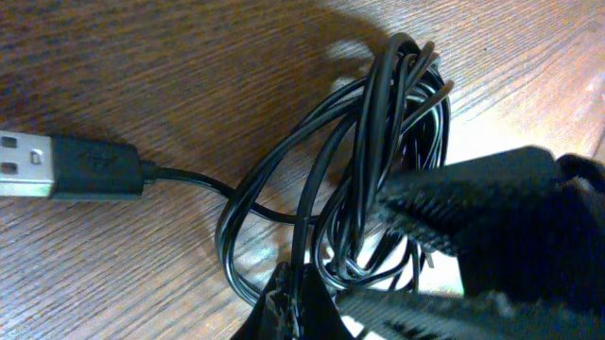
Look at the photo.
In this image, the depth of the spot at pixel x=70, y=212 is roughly 7.3 cm.
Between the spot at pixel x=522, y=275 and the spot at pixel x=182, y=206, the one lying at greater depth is the spot at pixel x=522, y=275.
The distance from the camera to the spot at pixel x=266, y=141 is 10.1 cm.
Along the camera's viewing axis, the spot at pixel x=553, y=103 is 30.8 cm out.
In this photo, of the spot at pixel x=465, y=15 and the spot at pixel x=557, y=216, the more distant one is the spot at pixel x=465, y=15.
